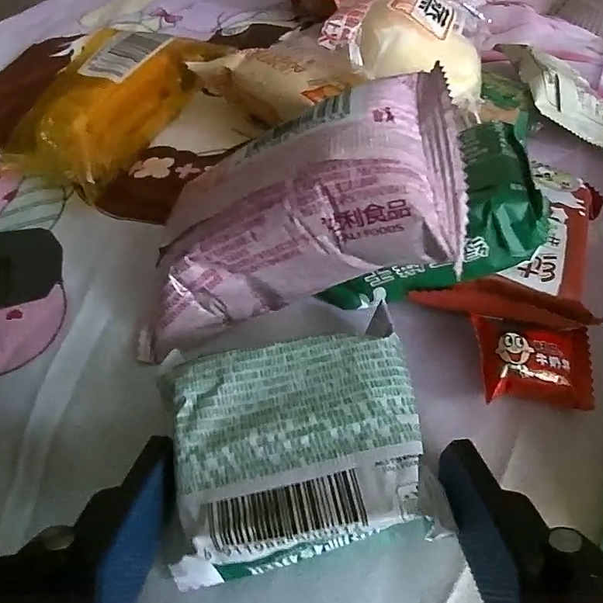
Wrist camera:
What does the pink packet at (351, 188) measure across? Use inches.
1.7 inches
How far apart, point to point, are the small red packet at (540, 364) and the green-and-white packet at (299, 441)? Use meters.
0.073 meters
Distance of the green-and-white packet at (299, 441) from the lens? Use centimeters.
10.6 centimeters
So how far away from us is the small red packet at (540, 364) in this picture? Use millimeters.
126 millimeters
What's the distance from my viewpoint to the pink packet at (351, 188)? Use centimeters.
9.9 centimeters
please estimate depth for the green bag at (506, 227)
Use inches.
4.6 inches
